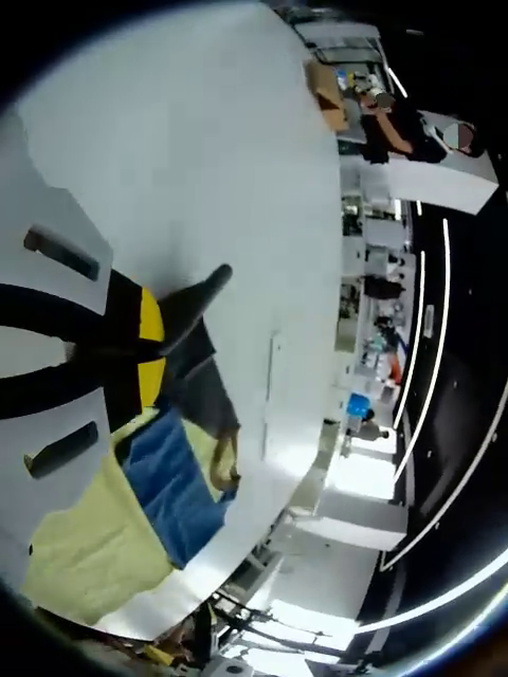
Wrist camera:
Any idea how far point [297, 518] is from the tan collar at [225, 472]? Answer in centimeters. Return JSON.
{"value_cm": 337.0}
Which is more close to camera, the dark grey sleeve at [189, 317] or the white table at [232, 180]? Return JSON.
{"value": "dark grey sleeve"}
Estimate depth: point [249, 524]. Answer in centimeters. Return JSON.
{"value_cm": 47.5}
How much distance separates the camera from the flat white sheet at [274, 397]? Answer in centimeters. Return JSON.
{"value_cm": 45.8}
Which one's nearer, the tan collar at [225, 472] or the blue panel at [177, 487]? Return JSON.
{"value": "blue panel"}
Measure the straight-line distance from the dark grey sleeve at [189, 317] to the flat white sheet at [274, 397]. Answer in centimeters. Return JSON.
{"value_cm": 35.5}
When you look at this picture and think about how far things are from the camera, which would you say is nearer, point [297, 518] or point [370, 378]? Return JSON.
{"value": "point [370, 378]"}
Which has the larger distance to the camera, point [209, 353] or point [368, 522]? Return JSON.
{"value": "point [368, 522]"}
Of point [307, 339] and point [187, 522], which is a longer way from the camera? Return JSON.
{"value": "point [307, 339]"}
